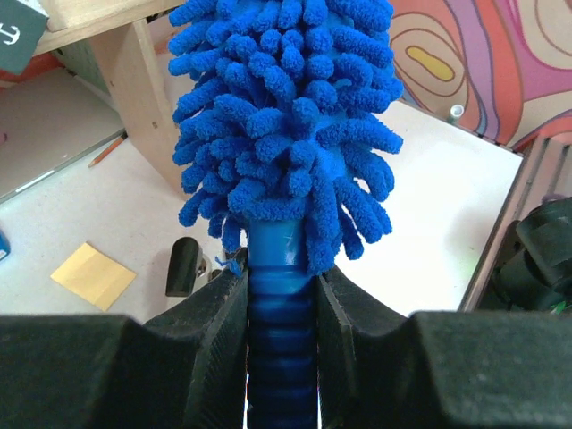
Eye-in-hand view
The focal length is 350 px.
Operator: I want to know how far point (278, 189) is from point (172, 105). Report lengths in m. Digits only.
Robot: 0.304
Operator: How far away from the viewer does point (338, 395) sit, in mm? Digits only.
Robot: 78
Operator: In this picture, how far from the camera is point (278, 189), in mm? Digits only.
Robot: 112
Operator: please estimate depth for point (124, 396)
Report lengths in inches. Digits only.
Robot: 1.4
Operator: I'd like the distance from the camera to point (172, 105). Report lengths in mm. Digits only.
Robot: 371
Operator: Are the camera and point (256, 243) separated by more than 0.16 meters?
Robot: No.
